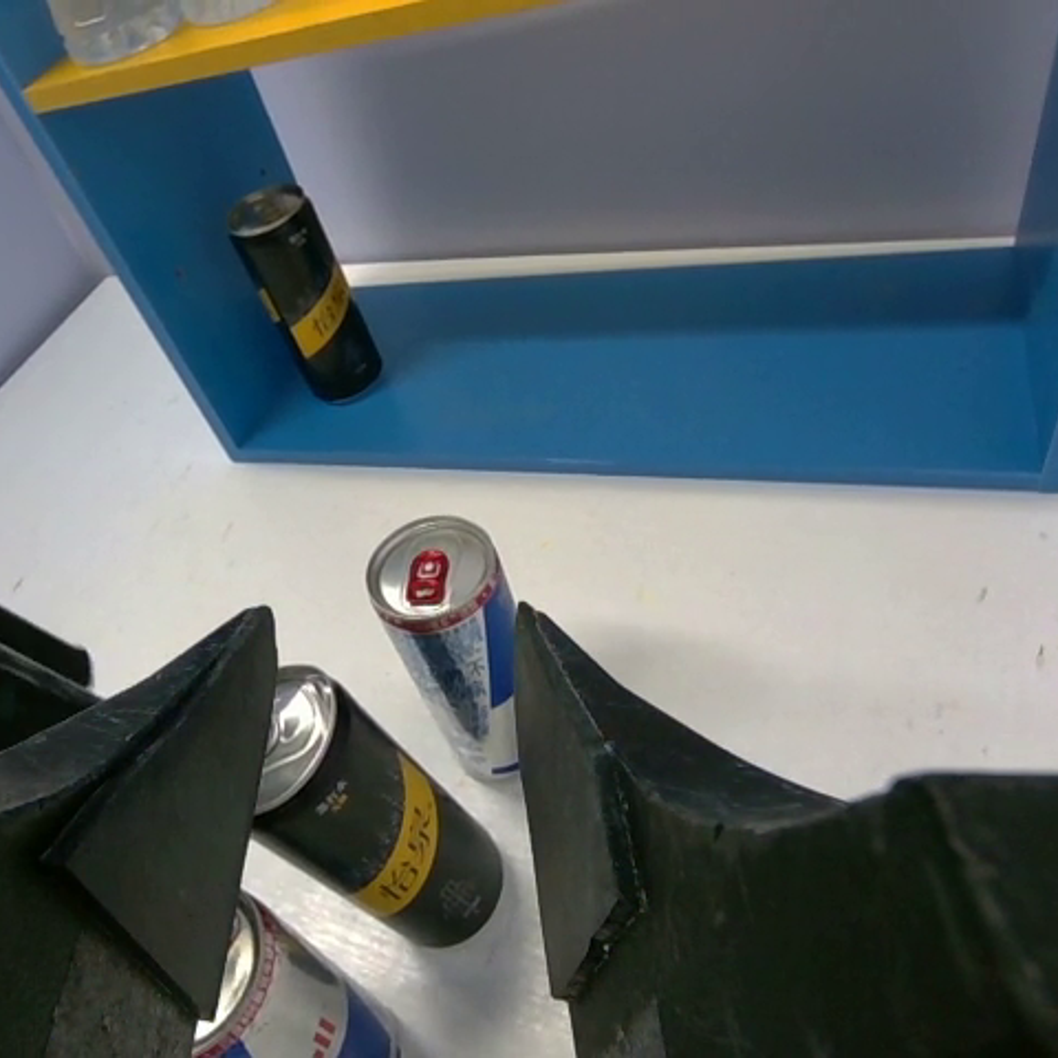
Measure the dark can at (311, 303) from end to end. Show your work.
Real span ≈ 15.4 cm
Opposite edges: (256, 192), (358, 397)
Span in the image = √((358 - 256)² + (397 - 192)²) = 229 px
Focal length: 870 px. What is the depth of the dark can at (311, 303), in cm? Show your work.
Distance from the camera = focal length × real span / span in the image = 870 × 15.4 / 229 = 58.5 cm
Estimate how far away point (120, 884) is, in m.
0.076
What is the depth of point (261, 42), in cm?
37.9
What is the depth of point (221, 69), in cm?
40.0
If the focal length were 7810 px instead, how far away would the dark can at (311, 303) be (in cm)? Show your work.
Distance from the camera = focal length × real span / span in the image = 7810 × 15.4 / 229 = 525.2 cm
